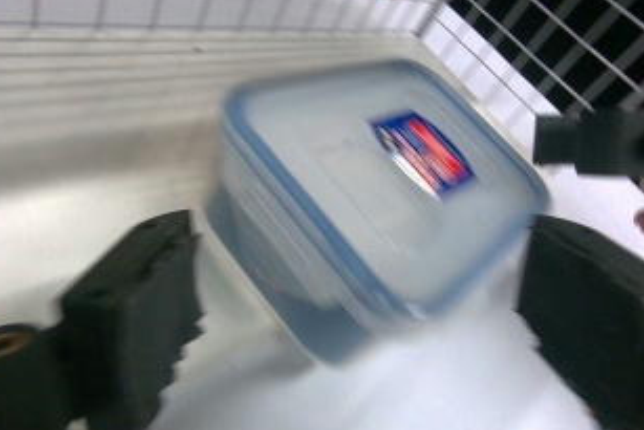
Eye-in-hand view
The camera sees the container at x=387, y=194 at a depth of fourteen centimetres.
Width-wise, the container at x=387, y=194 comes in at nine centimetres.
